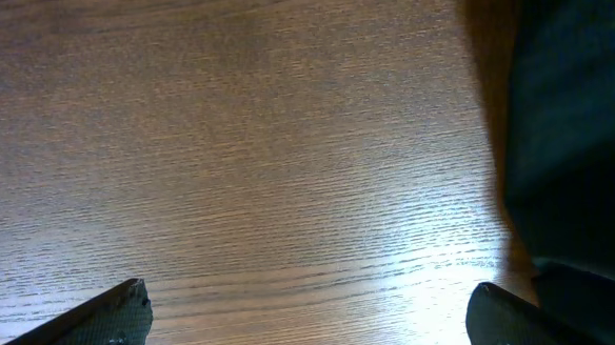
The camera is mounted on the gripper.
Looking at the spot at x=282, y=171 and the spot at x=309, y=324, what sits nearer the lens is the spot at x=282, y=171.
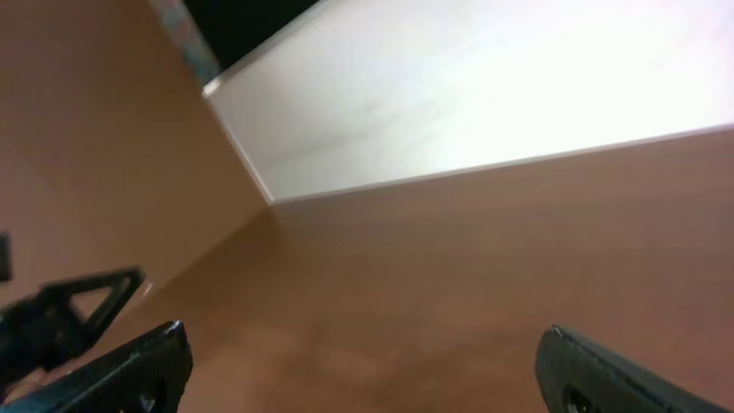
Looking at the spot at x=518, y=335 and the spot at x=516, y=131, what sits nearer the lens is the spot at x=518, y=335.
